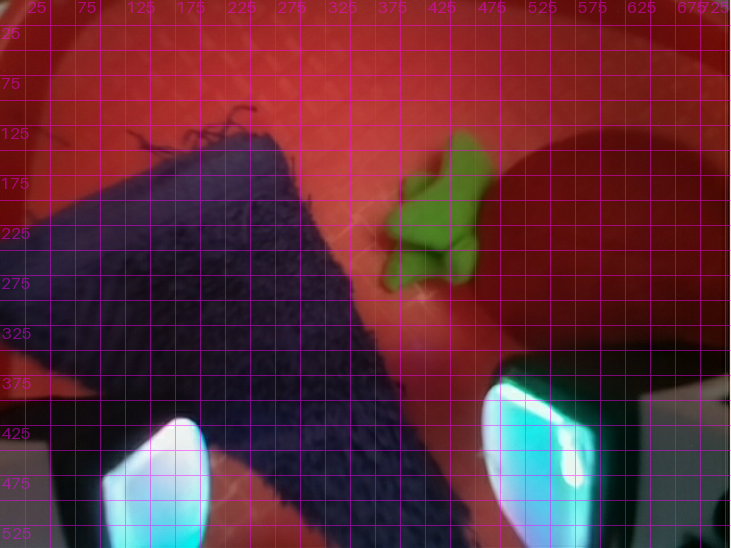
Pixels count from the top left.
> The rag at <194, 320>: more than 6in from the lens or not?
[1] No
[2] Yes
[1]
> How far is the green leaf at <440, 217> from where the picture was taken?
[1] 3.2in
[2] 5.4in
[1]
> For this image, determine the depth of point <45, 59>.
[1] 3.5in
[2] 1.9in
[1]
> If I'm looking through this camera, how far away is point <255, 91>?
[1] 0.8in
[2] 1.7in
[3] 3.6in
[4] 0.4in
[3]
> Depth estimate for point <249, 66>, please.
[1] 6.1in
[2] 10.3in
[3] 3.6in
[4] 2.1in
[3]
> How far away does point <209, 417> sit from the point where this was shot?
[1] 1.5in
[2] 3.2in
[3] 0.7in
[2]
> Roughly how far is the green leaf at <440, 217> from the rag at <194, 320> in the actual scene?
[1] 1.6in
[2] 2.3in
[2]
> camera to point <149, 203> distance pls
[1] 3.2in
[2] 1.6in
[1]
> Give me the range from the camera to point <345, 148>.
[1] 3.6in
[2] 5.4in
[1]
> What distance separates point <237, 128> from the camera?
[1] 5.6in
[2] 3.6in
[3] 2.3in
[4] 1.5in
[2]
